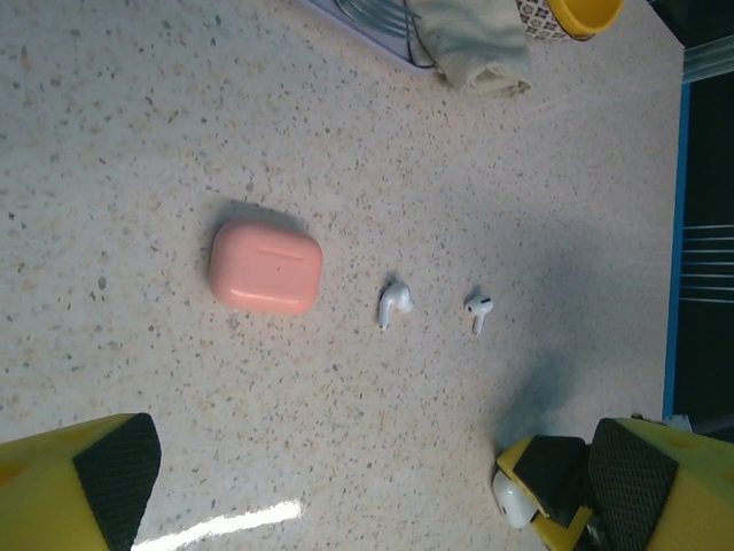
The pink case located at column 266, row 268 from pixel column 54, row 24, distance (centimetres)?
13.3 cm

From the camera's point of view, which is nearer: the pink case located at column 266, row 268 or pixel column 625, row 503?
Pixel column 625, row 503

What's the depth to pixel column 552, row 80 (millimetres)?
426 mm

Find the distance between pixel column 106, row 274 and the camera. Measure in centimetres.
19.7 cm

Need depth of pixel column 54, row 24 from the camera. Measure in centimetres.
18.3 cm

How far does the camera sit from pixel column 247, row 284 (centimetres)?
21.7 cm

